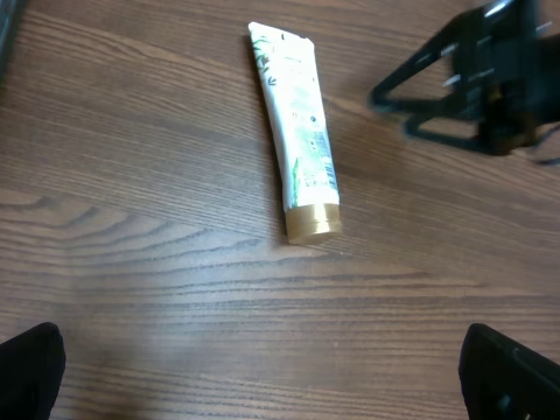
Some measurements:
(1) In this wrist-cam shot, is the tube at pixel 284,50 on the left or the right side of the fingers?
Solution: Right.
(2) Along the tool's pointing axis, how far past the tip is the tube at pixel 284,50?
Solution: 314 millimetres.
